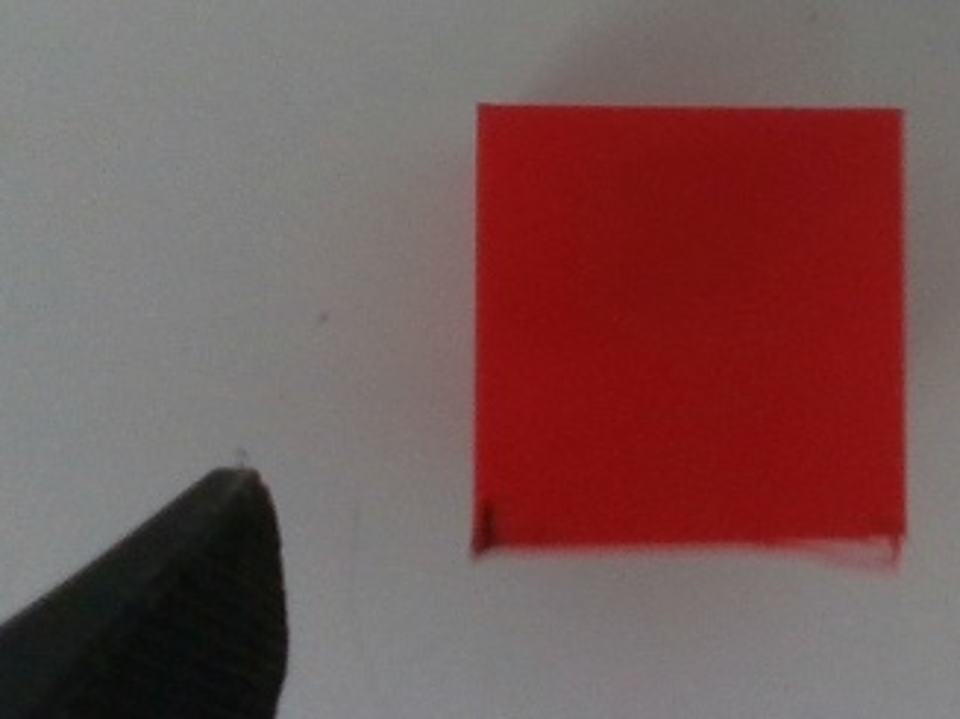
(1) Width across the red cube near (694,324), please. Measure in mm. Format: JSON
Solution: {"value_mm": 51}
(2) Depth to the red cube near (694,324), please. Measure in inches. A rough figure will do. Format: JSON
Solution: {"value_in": 6}
